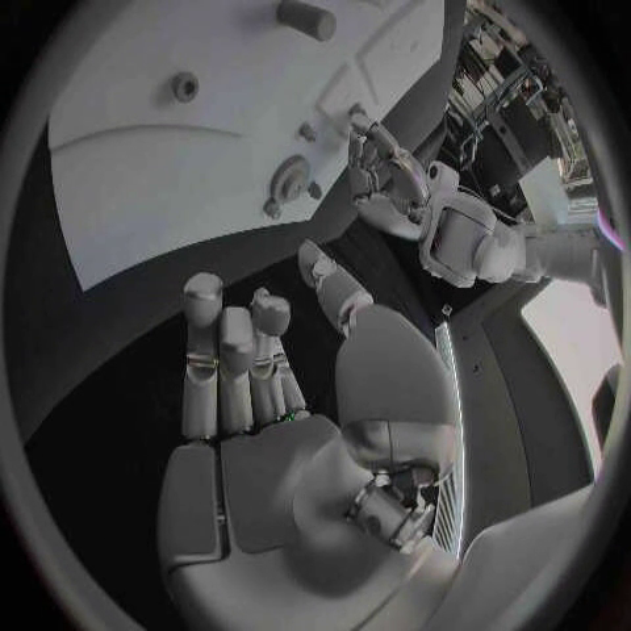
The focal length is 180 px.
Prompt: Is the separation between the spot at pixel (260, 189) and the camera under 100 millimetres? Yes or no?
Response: no

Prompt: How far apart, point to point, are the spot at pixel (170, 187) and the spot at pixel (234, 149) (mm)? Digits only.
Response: 62

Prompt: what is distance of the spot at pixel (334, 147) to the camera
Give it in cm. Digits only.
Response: 22.1

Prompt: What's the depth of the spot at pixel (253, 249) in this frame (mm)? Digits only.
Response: 302

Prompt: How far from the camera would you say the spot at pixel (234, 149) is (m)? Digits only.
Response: 0.123

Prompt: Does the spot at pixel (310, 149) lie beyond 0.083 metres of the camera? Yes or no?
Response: yes

